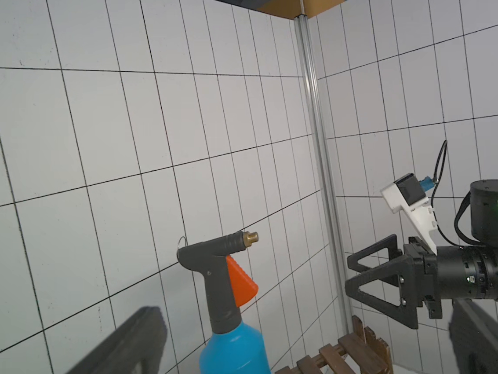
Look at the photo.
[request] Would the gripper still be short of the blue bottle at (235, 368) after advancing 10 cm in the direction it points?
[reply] yes
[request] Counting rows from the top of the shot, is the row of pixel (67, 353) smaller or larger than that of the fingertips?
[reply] larger
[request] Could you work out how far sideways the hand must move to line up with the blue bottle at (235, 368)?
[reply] 7.1 cm to the left
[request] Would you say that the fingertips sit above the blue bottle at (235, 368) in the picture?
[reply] yes
